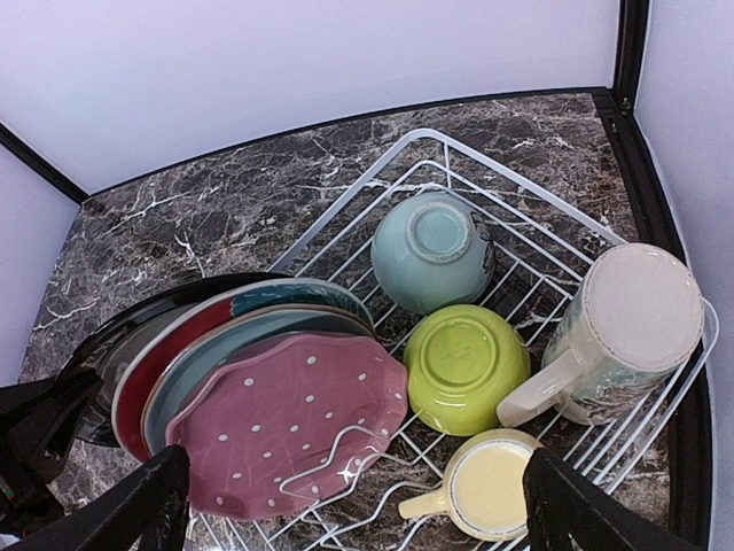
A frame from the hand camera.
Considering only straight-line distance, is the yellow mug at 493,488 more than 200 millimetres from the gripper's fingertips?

No

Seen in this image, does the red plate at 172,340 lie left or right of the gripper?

left

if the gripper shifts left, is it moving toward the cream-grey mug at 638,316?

No

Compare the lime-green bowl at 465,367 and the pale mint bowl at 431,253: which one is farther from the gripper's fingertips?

pale mint bowl

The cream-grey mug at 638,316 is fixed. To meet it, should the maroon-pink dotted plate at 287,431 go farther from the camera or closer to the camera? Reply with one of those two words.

closer

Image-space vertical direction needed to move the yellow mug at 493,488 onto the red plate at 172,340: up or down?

up

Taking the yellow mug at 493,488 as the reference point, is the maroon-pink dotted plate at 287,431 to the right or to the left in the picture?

left

